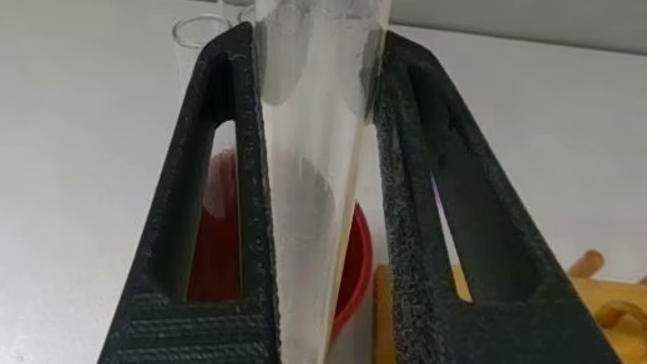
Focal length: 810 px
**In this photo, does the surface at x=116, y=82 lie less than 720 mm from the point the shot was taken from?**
Yes

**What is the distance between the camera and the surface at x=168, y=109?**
That's 425 mm.

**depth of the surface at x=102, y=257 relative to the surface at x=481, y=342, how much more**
Roughly 300 mm.

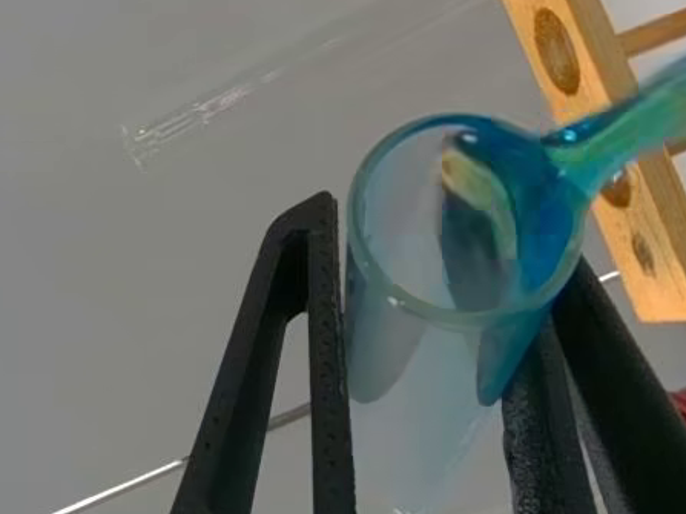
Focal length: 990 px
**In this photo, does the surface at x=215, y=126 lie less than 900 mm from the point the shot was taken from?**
Yes

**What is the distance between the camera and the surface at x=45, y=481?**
That's 429 mm.

